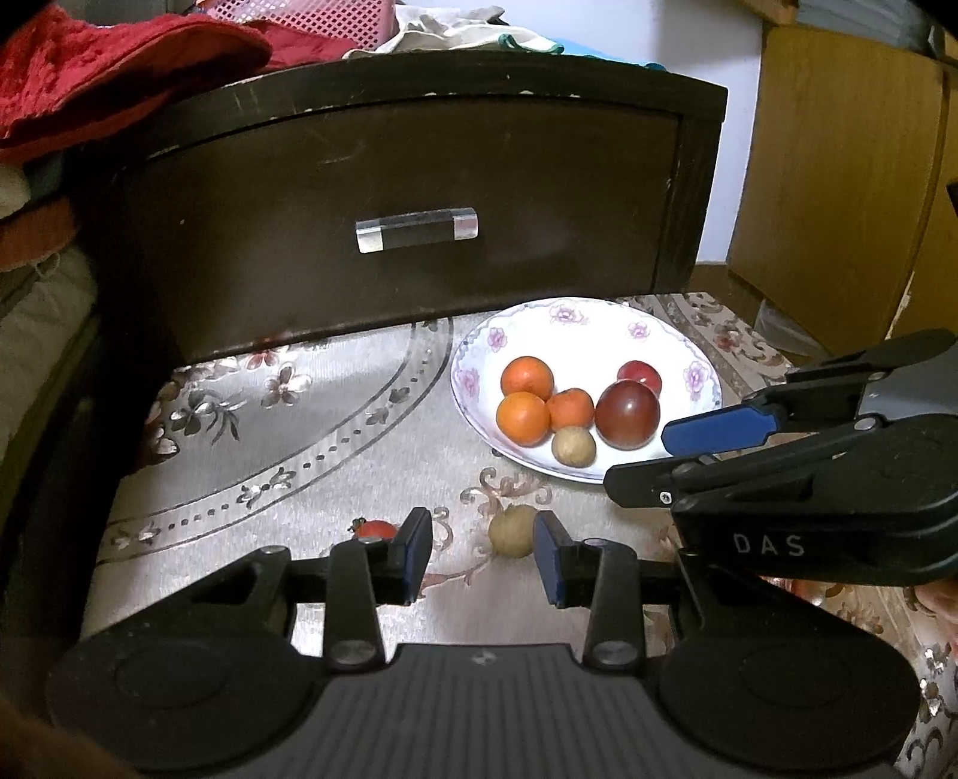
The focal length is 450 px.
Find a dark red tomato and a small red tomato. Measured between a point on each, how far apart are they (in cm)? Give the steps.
Dark red tomato: pixel (627, 409), depth ≈ 24.9 cm
Small red tomato: pixel (640, 371), depth ≈ 28.1 cm
Gap across the image ≈ 3.3 cm
Depth gap = 28.1 − 24.9 = 3.2 cm
Total distance = √(gap across the image² + depth gap²) = √(3.3² + 3.2²) = 4.6 cm
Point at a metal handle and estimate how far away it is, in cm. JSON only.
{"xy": [440, 225], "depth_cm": 30.0}
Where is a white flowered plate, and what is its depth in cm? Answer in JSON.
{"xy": [584, 339], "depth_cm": 33.9}
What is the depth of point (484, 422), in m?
0.266
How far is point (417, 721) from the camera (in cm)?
4.4
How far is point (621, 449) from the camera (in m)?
0.266
